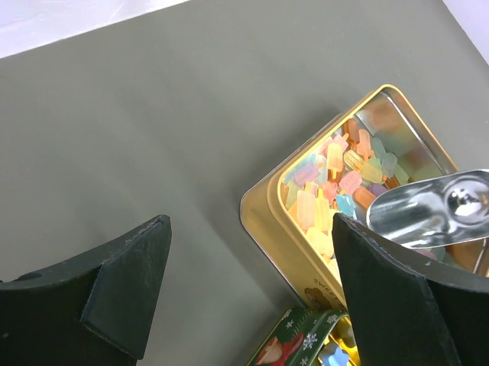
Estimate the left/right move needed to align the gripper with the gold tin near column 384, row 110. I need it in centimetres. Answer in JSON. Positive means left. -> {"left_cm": -12.9}
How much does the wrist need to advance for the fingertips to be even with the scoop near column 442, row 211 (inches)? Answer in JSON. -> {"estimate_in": 2.7}
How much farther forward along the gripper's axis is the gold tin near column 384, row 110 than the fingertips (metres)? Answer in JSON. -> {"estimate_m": 0.157}
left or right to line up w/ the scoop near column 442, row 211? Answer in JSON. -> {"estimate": "right"}
